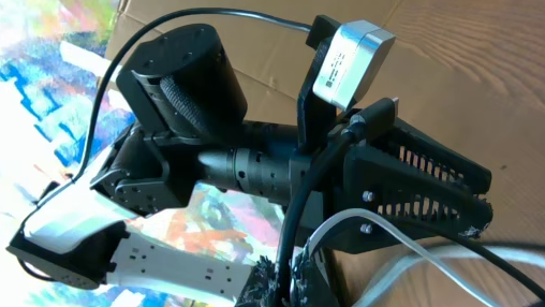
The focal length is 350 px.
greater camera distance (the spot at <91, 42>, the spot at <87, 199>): The spot at <91, 42>
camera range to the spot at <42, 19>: 86.1 cm
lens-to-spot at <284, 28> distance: 88.5 cm
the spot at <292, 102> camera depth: 96.9 cm
